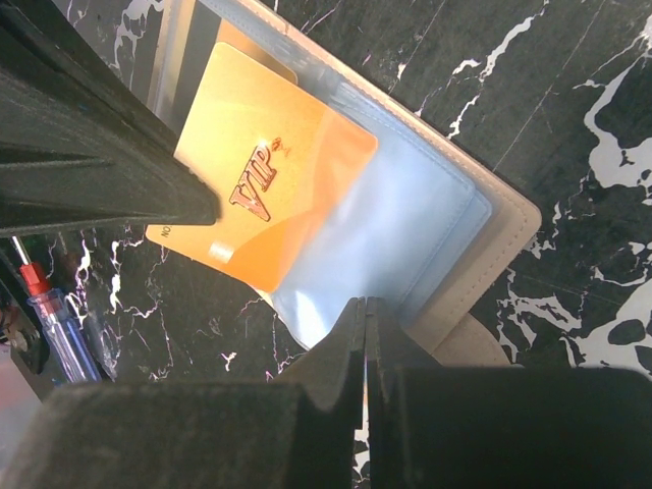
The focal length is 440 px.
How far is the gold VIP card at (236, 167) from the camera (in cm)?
14.1
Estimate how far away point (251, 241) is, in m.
0.162
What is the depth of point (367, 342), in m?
0.102
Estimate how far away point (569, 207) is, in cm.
11.6
